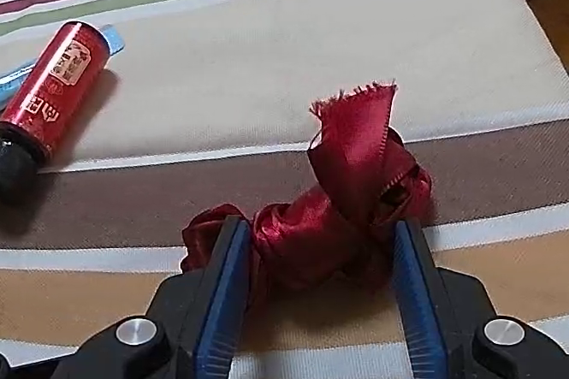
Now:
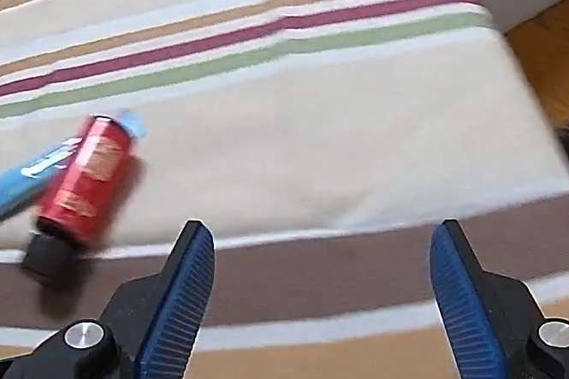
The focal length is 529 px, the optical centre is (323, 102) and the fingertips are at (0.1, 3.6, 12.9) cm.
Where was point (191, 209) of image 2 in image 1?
[169, 120]
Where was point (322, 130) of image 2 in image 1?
[313, 47]
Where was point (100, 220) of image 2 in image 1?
[66, 129]
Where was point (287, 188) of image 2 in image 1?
[273, 102]
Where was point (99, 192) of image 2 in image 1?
[66, 98]
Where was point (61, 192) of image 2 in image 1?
[25, 96]
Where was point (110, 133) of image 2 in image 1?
[83, 37]
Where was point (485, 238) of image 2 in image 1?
[490, 161]
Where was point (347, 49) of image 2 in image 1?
out of view
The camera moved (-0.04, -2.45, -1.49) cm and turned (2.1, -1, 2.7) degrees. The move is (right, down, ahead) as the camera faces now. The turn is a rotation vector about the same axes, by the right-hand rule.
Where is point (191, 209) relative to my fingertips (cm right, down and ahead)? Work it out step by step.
Match in image 1: (169, 120)
Lens distortion: small
Corrected for the turn = (169, 120) rotated by (-2.1, 1, -2.7) degrees = (180, 146)
Parallax in y = 146 - 209 = -63 px
Pixels from centre = 146 - 102 = 44 px
Depth = (focal length * move down - pixels from centre * move ahead) / parallax = (529 * (-2.45) - 44 * (-1.49)) / (-63) = (-1296.05 - (-65.56)) / (-63) = -1230.49 / (-63) = 19.5 cm
Right of the camera ≈ -5.1 cm
Down from the camera ≈ 4.1 cm
Offset = (right, down, depth) - fingertips = (-5.1, 4.1, 19.5) - (0.1, 3.6, 12.9) = (-5.2, 0.5, 6.6) cm
Between the fingers? no
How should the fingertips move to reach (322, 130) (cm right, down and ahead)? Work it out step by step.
Match in image 1: (313, 47)
Lens distortion: small
Corrected for the turn = (313, 47) rotated by (-2.1, 1, -2.7) degrees = (320, 67)
Parallax in y = 67 - 130 = -63 px
Pixels from centre = 67 - 102 = -35 px
Depth = (focal length * move down - pixels from centre * move ahead) / parallax = (529 * (-2.45) - (-35) * (-1.49)) / (-63) = (-1296.05 - 52.15) / (-63) = -1348.2 / (-63) = 21.4 cm
Right of the camera = (x - centre x) * depth / focal length = (322 - 323) * 21.4 / 529 = 0.0 cm
Down from the camera = (y - centre y) * depth / focal length = (130 - 102) * 21.4 / 529 = 1.1 cm
Offset = (right, down, depth) - fingertips = (0.0, 1.1, 21.4) - (0.1, 3.6, 12.9) = (-0.1, -2.5, 8.5) cm
Between the fingers? no
